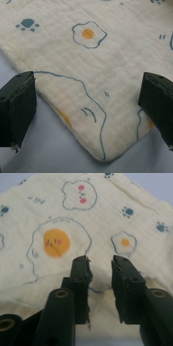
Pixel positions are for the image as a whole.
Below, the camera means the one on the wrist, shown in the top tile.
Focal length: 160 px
1. For this image, determine the depth of the cloth near (98, 94).
4.3 inches
2. For this image, determine the depth of the point at (42, 91).
4.2 inches
3. For this image, determine the depth of the point at (85, 153).
3.6 inches
4. For this image, determine the depth of the point at (110, 70).
4.6 inches
